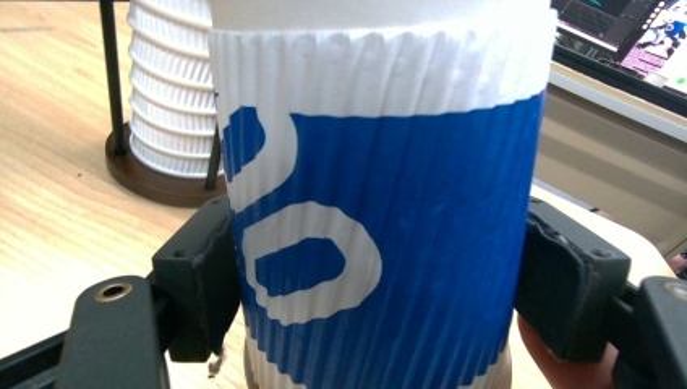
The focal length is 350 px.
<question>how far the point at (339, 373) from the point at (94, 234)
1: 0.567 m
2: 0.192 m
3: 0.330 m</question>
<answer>2</answer>
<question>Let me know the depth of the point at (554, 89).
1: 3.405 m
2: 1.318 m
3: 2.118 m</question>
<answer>2</answer>
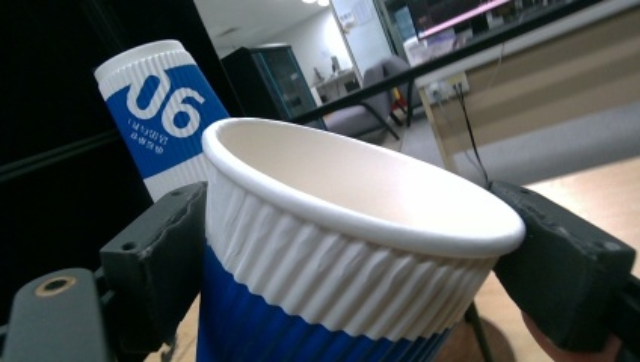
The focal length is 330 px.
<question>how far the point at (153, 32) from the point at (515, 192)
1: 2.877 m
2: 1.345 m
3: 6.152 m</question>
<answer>2</answer>
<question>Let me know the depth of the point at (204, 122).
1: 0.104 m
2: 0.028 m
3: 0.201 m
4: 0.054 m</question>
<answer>3</answer>
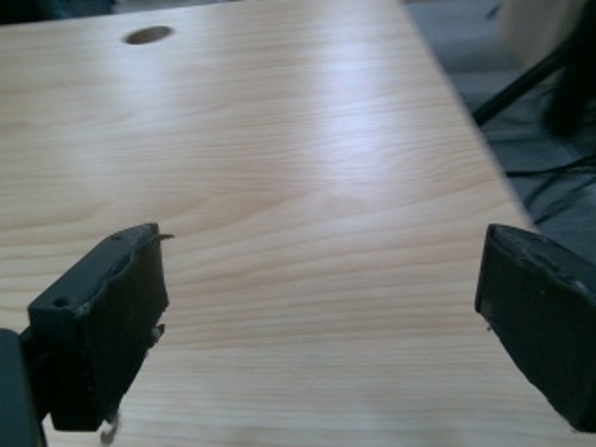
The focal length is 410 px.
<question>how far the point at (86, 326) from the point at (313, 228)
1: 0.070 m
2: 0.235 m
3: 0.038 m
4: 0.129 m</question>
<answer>4</answer>
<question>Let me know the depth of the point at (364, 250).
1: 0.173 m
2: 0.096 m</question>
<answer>1</answer>
